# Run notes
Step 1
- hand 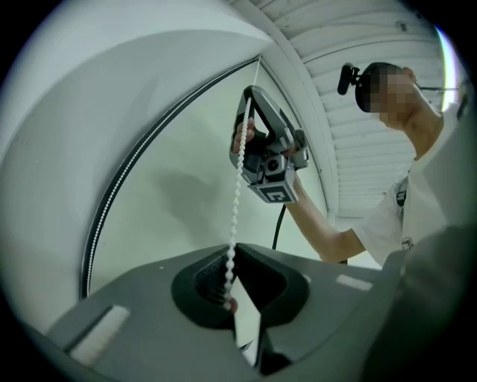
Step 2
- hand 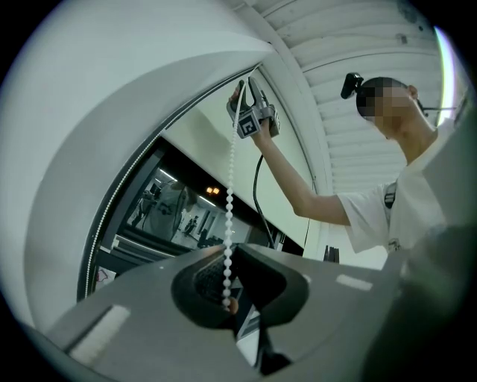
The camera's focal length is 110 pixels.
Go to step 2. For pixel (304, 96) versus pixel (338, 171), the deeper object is pixel (338, 171).
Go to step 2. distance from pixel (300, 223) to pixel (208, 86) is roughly 120 centimetres
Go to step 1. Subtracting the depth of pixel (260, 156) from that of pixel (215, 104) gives 16 centimetres.
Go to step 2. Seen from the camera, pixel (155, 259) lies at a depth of 25 centimetres.
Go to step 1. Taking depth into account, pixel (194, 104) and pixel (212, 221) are 36 centimetres apart.
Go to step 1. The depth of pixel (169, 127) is 25 centimetres.
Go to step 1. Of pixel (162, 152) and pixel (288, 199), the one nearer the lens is pixel (288, 199).
